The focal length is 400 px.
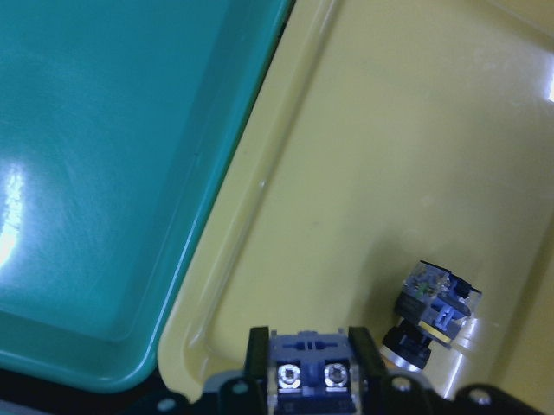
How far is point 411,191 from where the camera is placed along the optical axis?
0.273m

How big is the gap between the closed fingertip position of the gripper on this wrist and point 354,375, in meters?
0.034

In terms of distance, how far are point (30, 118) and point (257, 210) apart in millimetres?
144

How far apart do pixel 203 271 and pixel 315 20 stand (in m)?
0.157

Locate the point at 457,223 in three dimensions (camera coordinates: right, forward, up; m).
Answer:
(0.124, 0.279, -0.011)

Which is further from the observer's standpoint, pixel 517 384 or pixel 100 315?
pixel 517 384

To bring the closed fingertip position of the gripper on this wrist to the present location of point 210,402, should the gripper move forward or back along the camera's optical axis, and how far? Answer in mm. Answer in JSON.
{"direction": "back", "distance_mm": 49}

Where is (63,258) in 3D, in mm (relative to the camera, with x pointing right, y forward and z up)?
(-129, 241, -31)

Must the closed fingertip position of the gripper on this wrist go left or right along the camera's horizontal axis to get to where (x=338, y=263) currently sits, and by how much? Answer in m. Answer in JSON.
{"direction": "right", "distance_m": 0.028}

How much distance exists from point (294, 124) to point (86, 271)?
0.516ft

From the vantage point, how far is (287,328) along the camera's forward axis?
0.866ft

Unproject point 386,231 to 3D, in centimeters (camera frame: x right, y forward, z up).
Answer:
(7.3, 27.1, -1.6)

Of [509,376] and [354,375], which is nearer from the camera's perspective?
[354,375]

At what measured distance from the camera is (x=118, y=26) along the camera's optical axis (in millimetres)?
239

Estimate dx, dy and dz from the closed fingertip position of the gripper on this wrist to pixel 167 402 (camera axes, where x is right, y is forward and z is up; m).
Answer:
(-0.041, -0.056, 0.007)

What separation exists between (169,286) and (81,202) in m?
0.074

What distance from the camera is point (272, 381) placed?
0.124 m

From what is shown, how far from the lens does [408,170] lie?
0.272 m

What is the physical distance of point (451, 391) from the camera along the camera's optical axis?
0.286 meters

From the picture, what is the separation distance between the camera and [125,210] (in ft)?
0.803

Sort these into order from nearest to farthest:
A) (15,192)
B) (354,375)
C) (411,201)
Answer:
1. (354,375)
2. (15,192)
3. (411,201)

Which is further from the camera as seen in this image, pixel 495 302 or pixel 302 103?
pixel 495 302

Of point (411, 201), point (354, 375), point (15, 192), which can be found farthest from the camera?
point (411, 201)

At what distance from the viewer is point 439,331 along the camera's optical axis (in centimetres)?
24.0

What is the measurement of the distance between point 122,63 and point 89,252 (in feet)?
0.379

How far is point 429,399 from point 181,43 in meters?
0.227

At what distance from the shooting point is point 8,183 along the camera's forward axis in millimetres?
234
